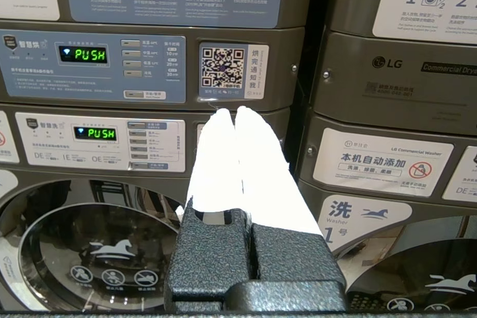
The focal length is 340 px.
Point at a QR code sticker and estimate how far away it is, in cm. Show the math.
Position in the image: (222, 63)
Edges: (200, 67), (243, 68)
Size in the image = √((243 - 200)² + (68 - 67)²) = 43 px
Physical size ≈ 6.3 cm
Distance from the camera = focal length · physical size / size in the image = 340 · 6.3 / 43 = 49.8 cm
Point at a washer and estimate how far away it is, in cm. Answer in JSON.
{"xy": [66, 176], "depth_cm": 60.3}
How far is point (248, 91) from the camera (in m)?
0.514
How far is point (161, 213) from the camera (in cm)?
65.7
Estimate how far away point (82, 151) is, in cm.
57.2
